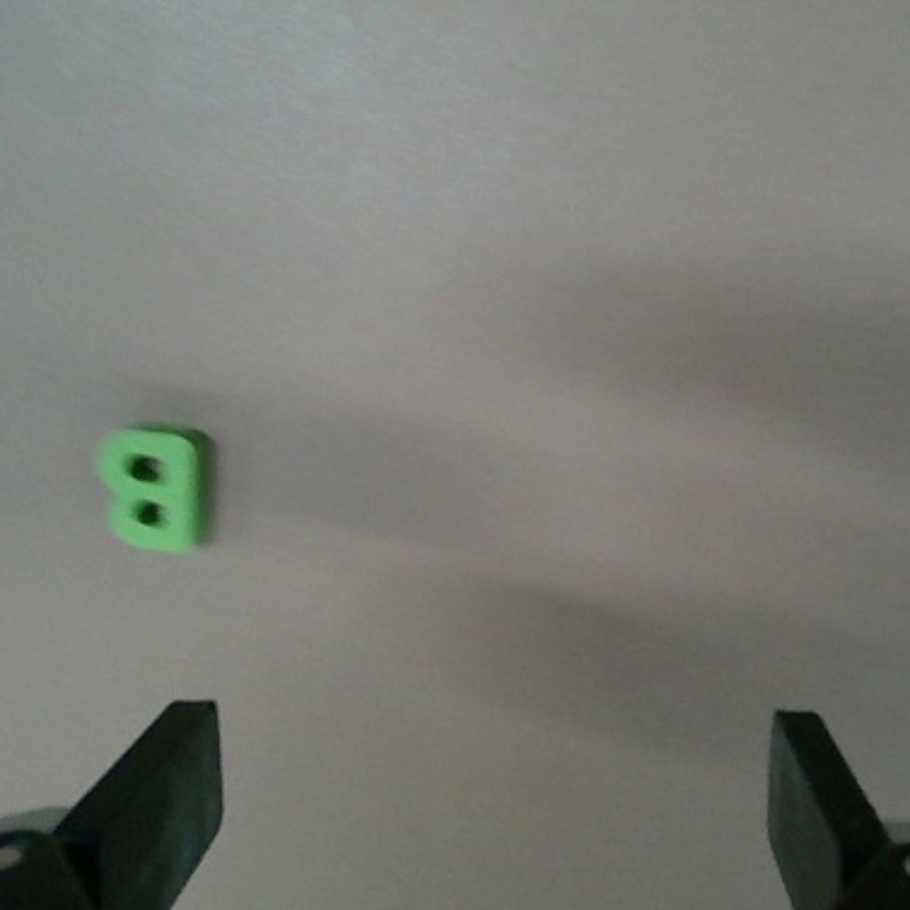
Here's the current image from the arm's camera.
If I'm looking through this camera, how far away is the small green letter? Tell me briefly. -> About 24.2 centimeters.
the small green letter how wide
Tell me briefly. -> 2.5 centimeters or so.
